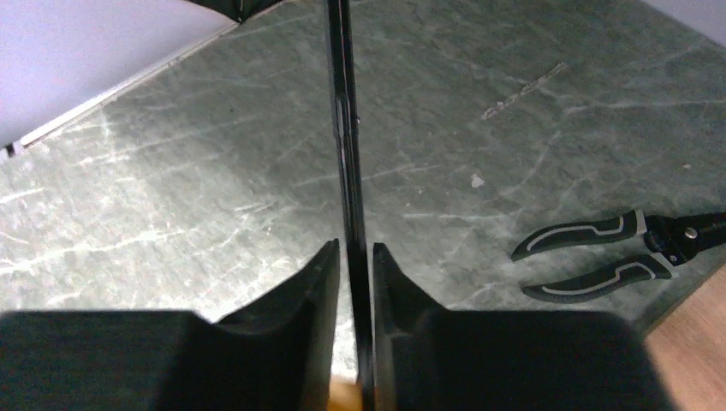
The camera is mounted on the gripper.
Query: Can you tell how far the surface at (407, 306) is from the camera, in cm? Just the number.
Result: 8.1
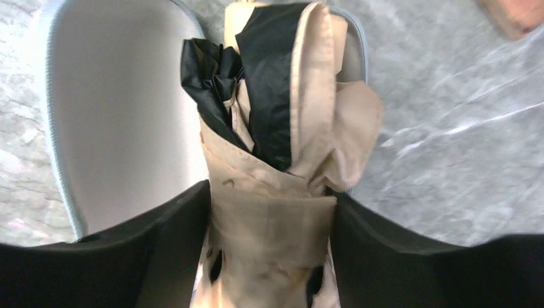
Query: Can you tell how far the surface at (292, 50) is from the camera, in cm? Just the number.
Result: 10.3
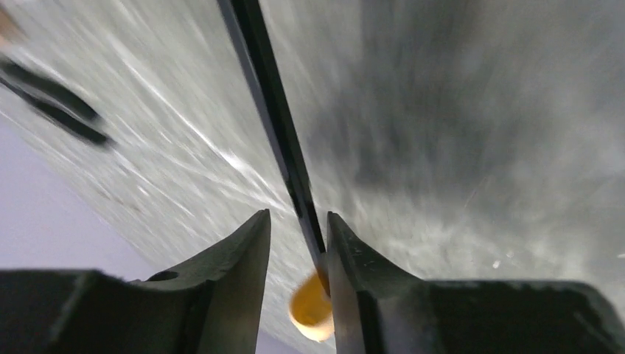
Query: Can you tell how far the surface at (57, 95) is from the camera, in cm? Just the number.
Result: 24.6
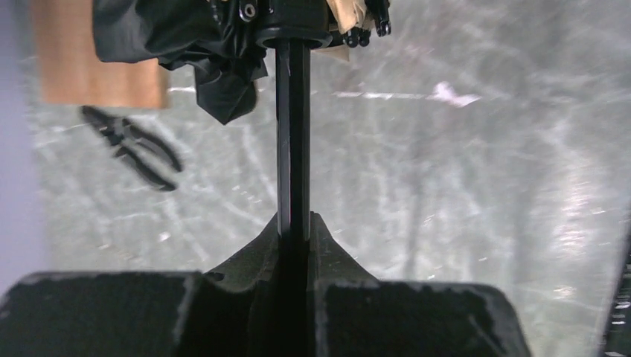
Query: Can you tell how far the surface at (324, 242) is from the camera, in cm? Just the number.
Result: 10.2
